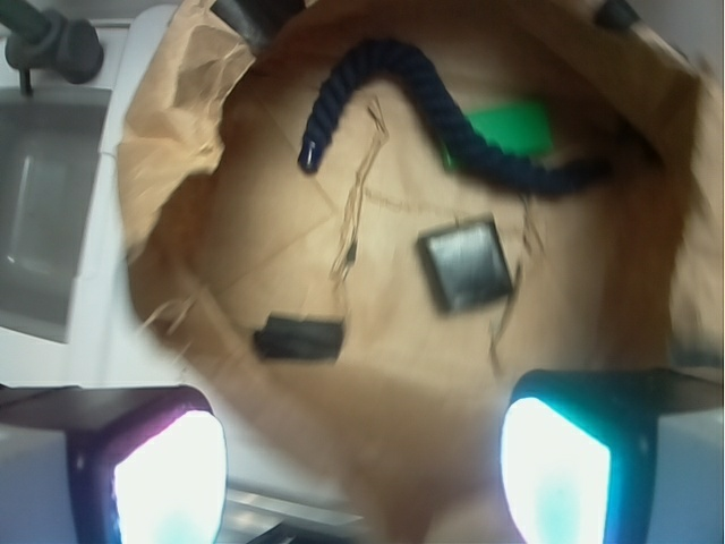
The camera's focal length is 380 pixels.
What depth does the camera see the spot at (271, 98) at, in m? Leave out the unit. 0.230
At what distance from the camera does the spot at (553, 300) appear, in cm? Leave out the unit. 22.4
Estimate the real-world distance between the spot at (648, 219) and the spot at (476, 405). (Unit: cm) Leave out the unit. 14.6
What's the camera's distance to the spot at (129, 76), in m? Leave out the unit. 0.241
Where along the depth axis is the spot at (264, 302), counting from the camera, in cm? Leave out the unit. 23.0
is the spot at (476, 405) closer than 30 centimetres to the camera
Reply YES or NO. YES
